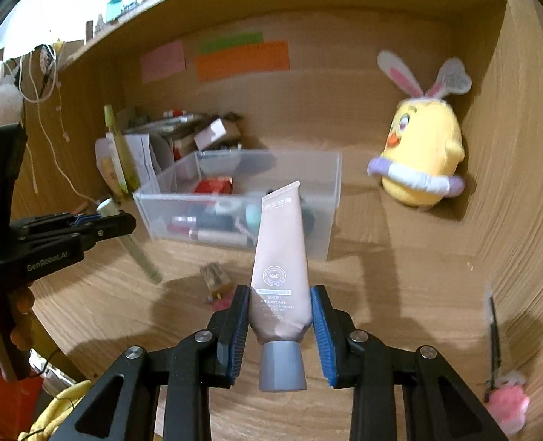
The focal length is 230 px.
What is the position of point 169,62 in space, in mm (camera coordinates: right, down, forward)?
(-245, -384, 425)

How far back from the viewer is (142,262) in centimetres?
21.0

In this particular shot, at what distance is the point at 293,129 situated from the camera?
17.84 inches

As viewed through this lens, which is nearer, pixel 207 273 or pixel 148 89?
pixel 207 273

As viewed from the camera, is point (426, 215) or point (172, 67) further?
point (172, 67)

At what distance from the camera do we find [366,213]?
0.328 metres

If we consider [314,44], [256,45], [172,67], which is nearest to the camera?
[314,44]

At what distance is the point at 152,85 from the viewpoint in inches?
18.49

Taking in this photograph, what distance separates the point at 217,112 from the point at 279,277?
18.29 inches

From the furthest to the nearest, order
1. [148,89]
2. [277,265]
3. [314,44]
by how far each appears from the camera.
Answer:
[148,89] → [314,44] → [277,265]

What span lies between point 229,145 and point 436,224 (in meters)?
0.409

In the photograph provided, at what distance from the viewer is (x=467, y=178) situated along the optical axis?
266 mm

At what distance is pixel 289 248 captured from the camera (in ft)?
0.445

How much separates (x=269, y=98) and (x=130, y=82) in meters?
0.410

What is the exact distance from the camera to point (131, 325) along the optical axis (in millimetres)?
192

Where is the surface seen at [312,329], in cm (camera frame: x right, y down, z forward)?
(3.5, 9.4, 18.3)

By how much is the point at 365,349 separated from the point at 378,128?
43.6 cm

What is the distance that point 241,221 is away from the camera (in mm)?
253

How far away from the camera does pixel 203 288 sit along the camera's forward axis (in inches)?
9.25

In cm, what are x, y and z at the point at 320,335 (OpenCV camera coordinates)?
(2.0, 4.7, 8.5)

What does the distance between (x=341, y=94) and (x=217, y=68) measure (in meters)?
0.264

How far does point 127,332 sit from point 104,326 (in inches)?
1.47

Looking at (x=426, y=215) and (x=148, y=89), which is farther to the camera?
(x=148, y=89)
